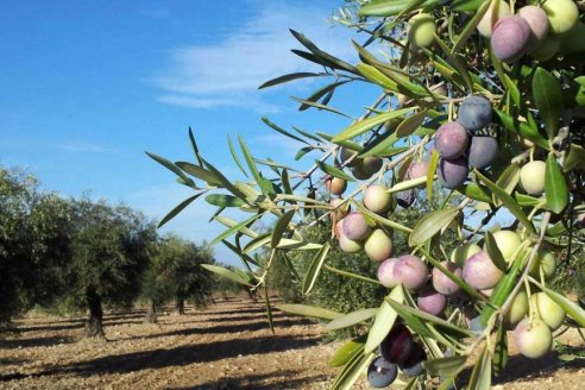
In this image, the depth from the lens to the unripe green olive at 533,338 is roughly 51.3 centimeters.
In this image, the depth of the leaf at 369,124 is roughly 61.5 centimeters.
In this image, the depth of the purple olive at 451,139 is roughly 54.8 centimeters.
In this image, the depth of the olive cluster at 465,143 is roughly 55.0 centimeters.
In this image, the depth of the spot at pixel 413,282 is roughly 56.6 centimeters.
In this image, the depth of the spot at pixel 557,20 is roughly 51.6 centimeters.
